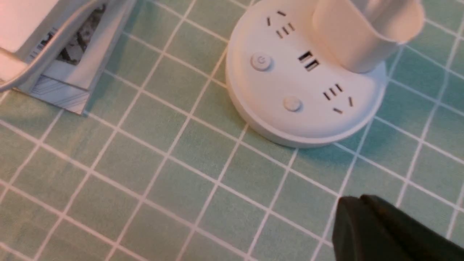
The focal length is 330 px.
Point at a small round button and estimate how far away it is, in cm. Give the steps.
Location: (261, 60)
Endpoints: (251, 58), (270, 65)
Apparent span = sqrt((270 - 251)**2 + (65 - 58)**2) = 20 px
Actual span ~ 1.6 cm
Distance from the camera = focal length * actual span / apparent span = 330 * 1.6 / 20 = 26.4 cm
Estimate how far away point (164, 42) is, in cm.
29.4
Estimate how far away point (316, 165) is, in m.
0.281
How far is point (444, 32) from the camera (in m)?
0.319
